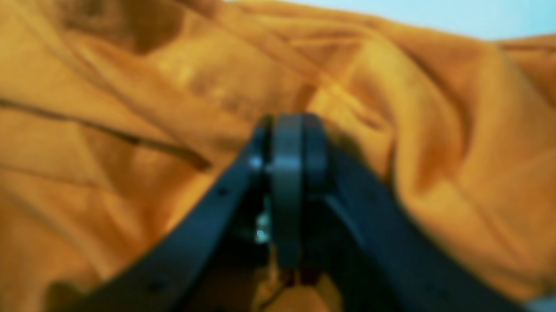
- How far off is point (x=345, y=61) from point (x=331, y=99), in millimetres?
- 14 millimeters
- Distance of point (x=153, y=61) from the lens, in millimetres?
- 139 millimeters
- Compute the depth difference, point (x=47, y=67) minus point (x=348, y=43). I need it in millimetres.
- 27 millimeters
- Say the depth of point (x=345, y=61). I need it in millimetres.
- 122 millimeters
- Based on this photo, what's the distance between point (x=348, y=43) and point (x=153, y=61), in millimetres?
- 73 millimeters
